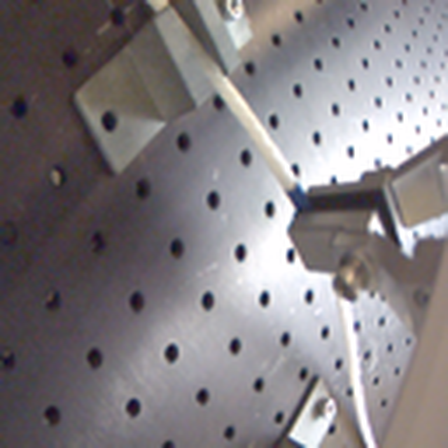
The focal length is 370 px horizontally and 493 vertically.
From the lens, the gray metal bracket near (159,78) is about 12.7 cm away.
